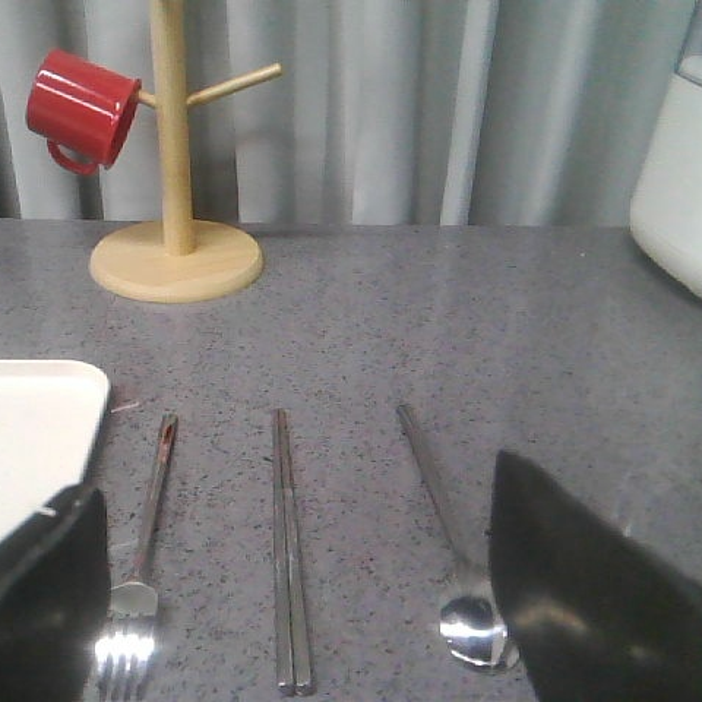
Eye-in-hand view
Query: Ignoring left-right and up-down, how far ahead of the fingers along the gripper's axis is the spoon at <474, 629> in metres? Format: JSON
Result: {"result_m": 0.159}
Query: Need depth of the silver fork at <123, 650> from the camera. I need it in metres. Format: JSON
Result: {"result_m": 0.308}
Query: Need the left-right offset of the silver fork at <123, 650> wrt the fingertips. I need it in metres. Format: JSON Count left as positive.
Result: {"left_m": 0.075}
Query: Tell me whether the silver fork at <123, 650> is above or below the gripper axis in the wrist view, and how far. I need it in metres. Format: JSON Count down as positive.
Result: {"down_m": 0.163}
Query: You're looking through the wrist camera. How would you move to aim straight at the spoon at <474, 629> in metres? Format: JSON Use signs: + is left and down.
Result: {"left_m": -0.078, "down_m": 0.166}
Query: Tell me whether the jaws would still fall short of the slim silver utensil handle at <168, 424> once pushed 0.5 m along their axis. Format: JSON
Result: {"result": false}
